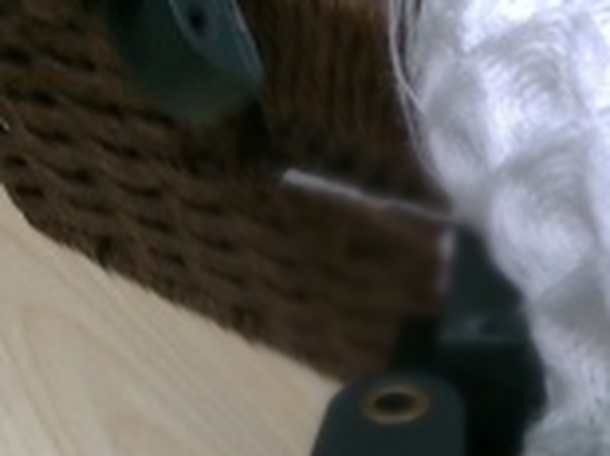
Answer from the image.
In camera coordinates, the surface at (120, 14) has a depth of 5.2 inches.
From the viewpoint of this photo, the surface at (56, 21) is 6.7 inches away.
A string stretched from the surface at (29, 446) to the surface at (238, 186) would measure 3.4 inches.
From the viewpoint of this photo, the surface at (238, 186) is 7.2 inches away.
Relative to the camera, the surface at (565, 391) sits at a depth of 2.8 inches.
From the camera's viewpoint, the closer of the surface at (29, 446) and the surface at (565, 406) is the surface at (565, 406).
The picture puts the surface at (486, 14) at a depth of 2.7 inches.
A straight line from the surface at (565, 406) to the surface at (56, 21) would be 5.2 inches long.
